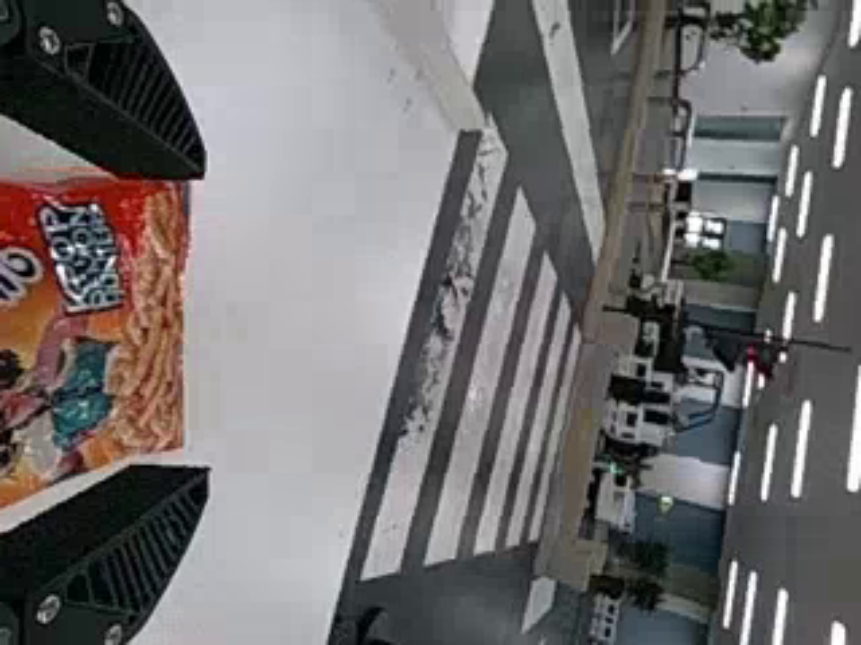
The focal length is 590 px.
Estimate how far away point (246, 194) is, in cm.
43.1
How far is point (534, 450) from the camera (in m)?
5.092
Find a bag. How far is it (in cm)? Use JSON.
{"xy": [68, 323], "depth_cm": 26.6}
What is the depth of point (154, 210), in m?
0.307
